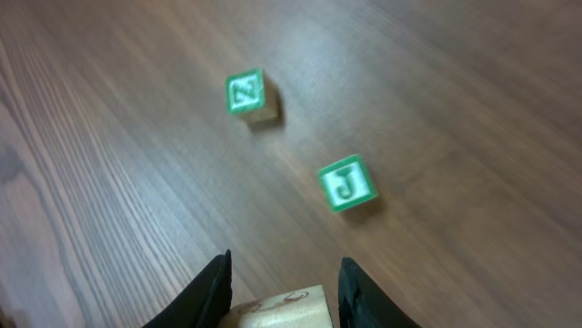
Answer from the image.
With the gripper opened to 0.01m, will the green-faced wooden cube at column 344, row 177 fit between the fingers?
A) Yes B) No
B
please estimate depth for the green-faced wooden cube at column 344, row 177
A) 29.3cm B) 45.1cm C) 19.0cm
C
